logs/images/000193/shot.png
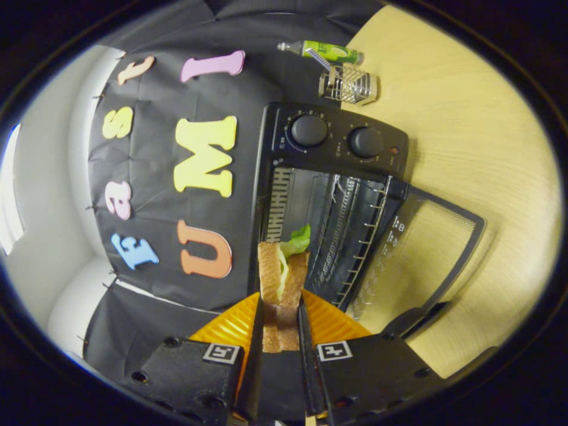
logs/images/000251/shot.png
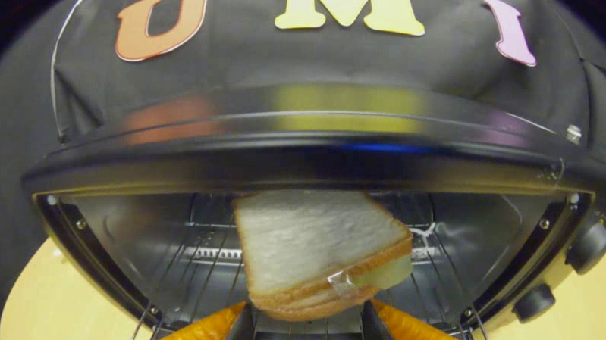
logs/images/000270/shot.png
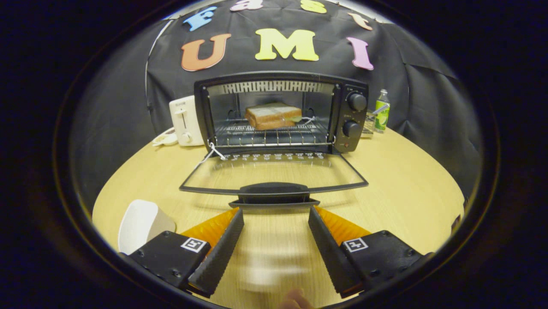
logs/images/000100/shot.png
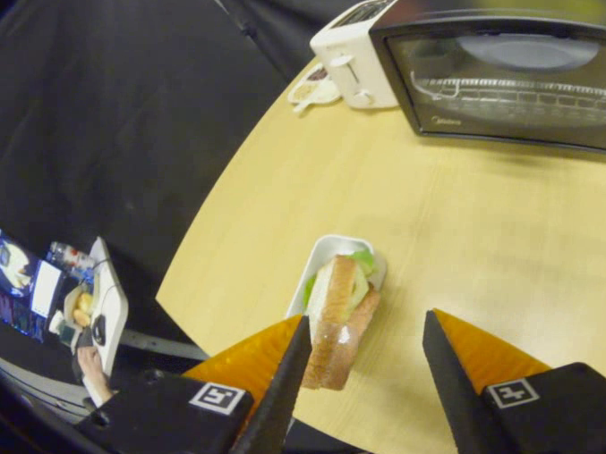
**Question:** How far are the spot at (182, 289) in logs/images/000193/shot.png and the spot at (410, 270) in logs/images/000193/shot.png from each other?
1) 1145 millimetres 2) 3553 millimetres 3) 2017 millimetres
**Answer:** 1)

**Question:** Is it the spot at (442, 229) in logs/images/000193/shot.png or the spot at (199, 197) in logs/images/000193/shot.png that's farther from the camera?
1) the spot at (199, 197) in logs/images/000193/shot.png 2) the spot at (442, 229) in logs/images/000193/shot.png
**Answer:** 1)

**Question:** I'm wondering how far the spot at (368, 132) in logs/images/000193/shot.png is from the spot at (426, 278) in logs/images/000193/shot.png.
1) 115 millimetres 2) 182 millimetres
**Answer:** 2)

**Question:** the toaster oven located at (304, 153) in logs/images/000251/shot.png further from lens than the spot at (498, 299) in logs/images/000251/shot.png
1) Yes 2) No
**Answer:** 2)

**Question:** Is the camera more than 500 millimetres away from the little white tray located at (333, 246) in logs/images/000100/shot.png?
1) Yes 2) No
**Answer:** 2)

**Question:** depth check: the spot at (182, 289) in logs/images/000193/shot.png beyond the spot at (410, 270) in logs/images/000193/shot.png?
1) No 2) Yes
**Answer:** 2)

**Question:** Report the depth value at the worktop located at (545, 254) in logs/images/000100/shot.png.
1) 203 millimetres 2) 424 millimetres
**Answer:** 1)

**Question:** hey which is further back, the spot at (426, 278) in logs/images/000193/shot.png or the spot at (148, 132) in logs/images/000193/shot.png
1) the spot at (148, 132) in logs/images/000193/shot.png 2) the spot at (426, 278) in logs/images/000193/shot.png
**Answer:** 1)

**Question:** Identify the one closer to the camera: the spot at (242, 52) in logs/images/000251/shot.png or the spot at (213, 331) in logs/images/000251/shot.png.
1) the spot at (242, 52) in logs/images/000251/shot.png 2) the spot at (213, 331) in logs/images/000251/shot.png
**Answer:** 2)

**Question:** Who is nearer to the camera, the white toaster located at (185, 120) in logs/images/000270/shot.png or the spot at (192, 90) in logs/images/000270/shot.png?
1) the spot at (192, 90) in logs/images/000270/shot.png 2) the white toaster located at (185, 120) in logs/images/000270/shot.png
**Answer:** 2)

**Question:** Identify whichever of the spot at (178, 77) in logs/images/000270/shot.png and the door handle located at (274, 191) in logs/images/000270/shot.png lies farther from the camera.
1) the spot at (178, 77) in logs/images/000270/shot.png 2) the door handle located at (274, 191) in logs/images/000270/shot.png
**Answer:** 1)

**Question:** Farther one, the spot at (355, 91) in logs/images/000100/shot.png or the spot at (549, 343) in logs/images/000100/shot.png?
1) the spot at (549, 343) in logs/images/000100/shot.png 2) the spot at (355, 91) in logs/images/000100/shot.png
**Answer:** 2)

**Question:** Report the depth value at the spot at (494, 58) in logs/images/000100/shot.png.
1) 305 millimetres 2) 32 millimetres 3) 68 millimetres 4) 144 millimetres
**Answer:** 4)

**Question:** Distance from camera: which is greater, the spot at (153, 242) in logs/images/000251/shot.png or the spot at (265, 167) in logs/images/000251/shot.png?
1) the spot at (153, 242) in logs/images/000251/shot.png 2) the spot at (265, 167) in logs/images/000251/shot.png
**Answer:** 1)

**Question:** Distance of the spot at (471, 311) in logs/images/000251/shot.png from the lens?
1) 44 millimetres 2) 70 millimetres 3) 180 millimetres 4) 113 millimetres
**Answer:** 4)

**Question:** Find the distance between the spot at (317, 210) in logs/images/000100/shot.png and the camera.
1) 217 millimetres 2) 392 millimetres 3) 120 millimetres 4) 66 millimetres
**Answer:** 2)

